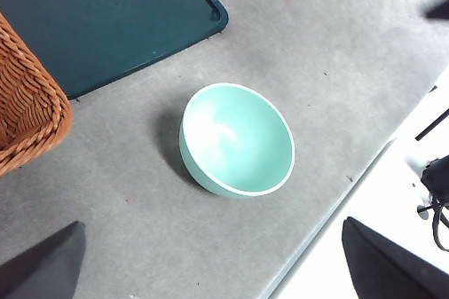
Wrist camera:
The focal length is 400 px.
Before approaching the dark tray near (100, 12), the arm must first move 129 mm left and 40 mm up.
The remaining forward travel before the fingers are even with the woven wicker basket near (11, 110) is 216 mm.
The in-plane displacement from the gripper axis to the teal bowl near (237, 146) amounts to 24 mm right and 100 mm down.
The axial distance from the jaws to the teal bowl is 310 mm.
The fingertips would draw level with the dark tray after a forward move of 364 mm.
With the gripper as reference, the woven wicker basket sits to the left.
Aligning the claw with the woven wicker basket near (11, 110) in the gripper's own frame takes 169 mm left and 28 mm down.
